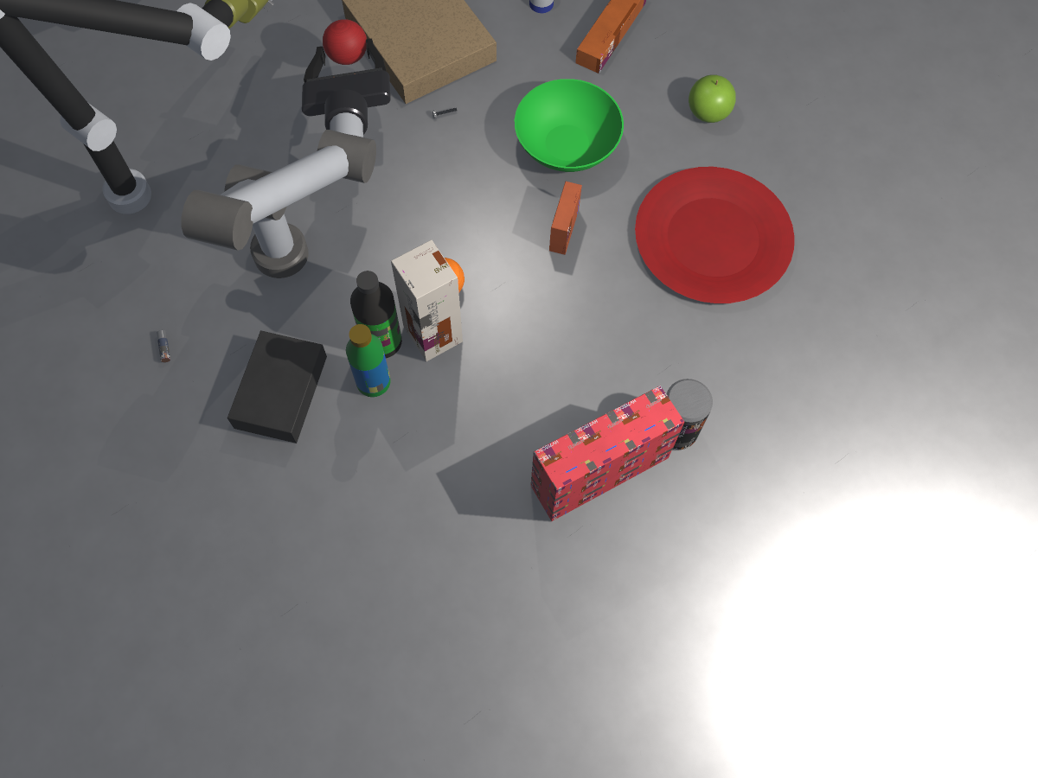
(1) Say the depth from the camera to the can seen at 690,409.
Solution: about 1.44m
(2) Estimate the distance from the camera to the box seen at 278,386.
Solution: about 1.53m
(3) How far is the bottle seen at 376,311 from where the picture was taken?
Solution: about 1.47m
